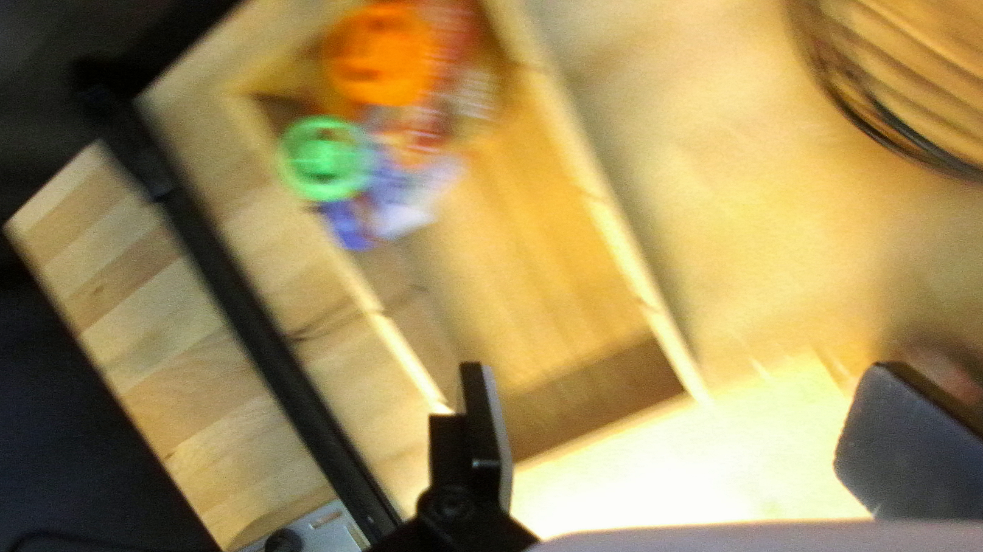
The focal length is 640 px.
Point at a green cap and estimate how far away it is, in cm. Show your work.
Pixel: (325, 158)
Edges: (327, 115), (327, 201)
Apparent span = 201 - 115 = 86 px
Real span ≈ 3.1 cm
Distance from the camera = focal length · real span / apparent span = 640 · 3.1 / 86 = 23.1 cm
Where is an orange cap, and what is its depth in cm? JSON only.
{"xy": [380, 56], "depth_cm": 21.3}
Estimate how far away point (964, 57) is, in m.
0.278
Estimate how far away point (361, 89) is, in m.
0.217
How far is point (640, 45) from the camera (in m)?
0.335
